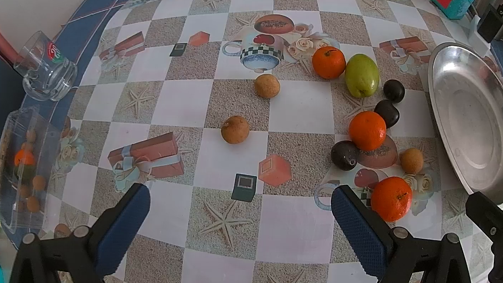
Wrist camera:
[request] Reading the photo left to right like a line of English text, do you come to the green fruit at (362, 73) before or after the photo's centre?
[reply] after
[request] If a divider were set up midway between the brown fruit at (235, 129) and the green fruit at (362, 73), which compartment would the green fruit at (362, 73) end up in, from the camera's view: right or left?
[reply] right
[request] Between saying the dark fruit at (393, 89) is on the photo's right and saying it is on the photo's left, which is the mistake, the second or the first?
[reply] the second
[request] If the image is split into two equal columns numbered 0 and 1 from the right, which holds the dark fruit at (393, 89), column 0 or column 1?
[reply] column 0
